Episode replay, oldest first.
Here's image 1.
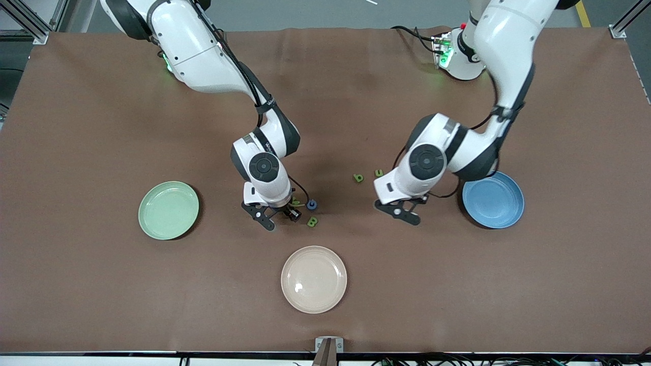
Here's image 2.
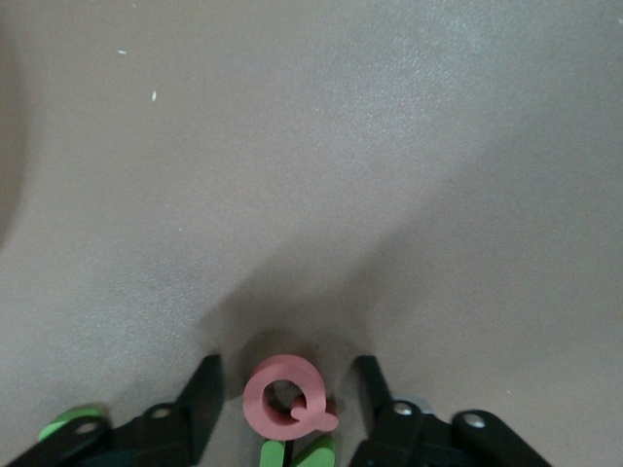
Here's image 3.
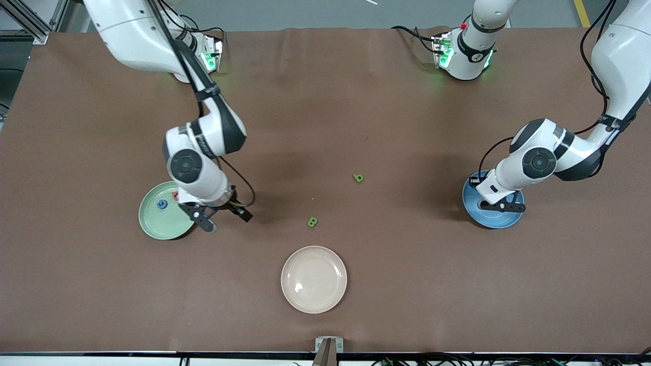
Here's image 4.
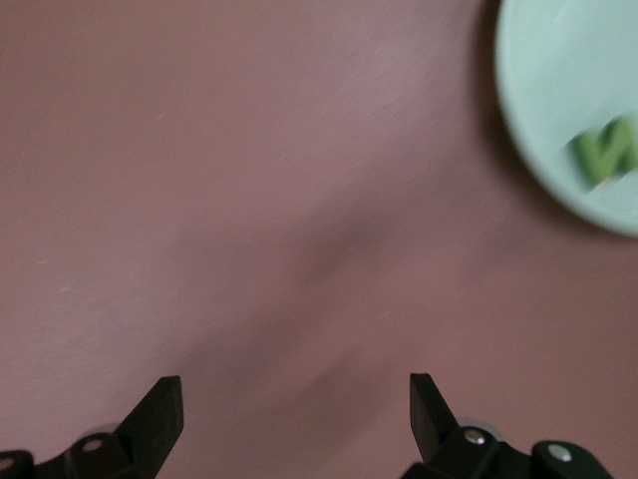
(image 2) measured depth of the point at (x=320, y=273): 14.8 centimeters
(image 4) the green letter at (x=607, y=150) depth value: 21.1 centimeters
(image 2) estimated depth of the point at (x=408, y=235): 14.5 centimeters
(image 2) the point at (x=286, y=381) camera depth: 15.2 centimeters
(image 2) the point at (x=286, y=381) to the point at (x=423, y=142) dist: 10.8 centimeters
